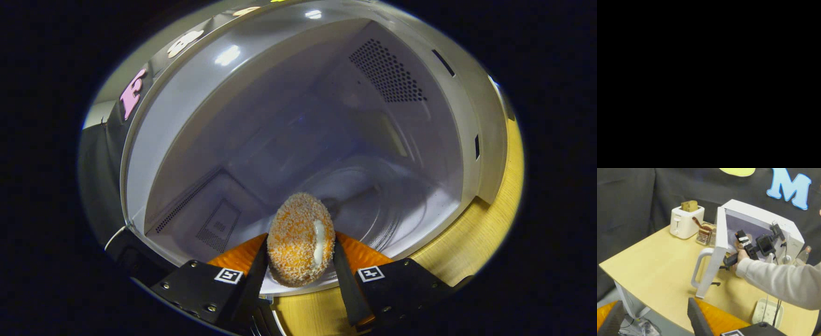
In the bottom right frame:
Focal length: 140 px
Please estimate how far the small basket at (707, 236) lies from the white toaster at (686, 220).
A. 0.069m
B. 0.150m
B
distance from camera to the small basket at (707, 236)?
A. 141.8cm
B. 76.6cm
B
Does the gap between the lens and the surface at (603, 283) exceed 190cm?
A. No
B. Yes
A
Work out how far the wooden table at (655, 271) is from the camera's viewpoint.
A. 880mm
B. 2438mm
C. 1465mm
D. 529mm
D
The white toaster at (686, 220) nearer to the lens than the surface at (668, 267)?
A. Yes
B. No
B
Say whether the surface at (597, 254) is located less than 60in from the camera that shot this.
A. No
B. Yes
B
